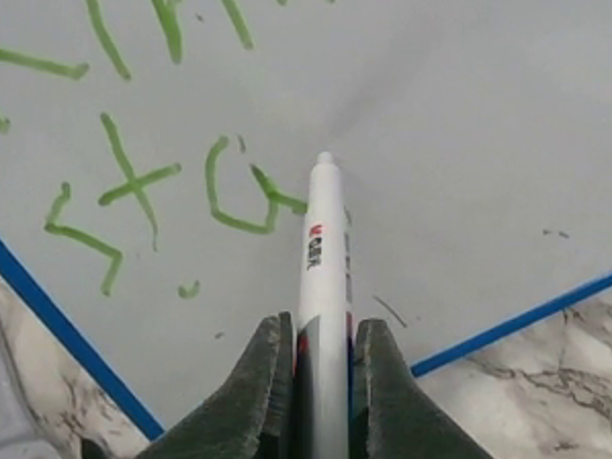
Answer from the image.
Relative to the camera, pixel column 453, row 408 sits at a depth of 10.9 in.
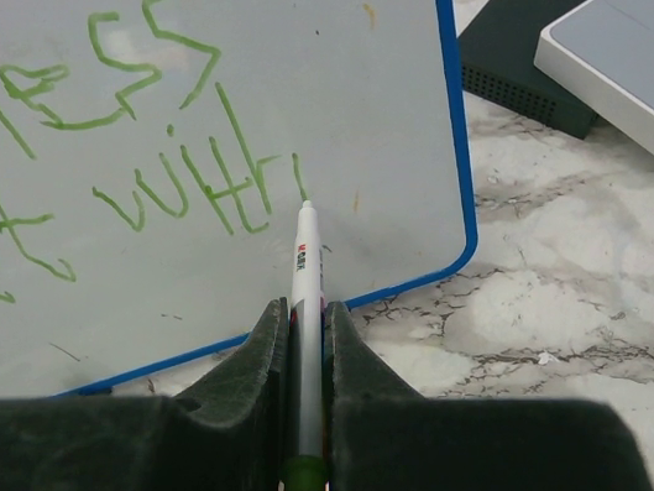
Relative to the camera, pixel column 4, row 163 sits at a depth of 7.1 in.
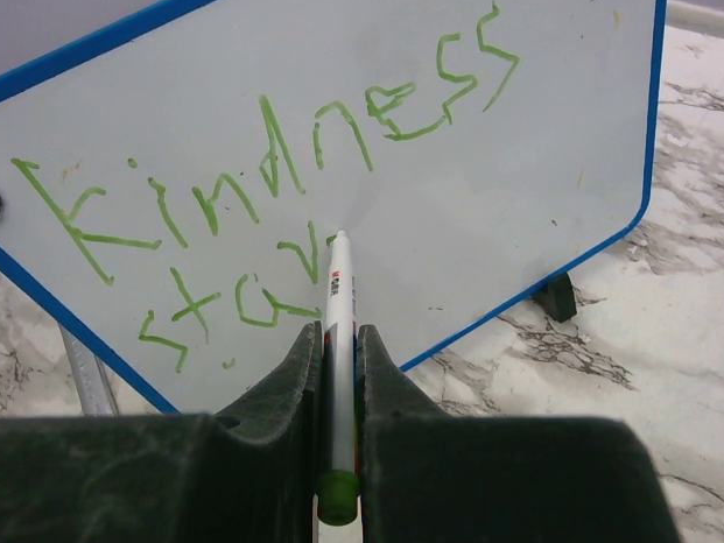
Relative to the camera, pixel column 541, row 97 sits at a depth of 8.1 in.
